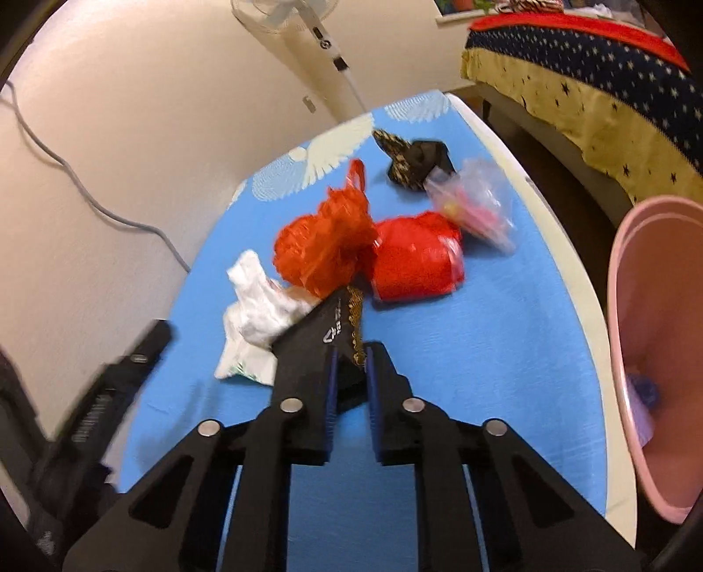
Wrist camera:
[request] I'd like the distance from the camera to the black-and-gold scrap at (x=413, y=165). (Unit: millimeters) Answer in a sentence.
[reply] The black-and-gold scrap at (x=413, y=165) sits 211 millimeters from the camera.
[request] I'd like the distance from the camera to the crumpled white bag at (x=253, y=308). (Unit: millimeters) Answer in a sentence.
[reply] The crumpled white bag at (x=253, y=308) sits 193 millimeters from the camera.
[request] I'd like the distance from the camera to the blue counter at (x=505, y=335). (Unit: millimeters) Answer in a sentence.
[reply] The blue counter at (x=505, y=335) sits 123 millimeters from the camera.
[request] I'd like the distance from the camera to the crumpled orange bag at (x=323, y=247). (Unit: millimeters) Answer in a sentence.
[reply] The crumpled orange bag at (x=323, y=247) sits 155 millimeters from the camera.
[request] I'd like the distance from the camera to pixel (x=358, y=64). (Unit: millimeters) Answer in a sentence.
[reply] Pixel (x=358, y=64) sits 1009 millimeters from the camera.
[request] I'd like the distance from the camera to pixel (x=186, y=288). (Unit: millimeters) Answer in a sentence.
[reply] Pixel (x=186, y=288) sits 362 millimeters from the camera.
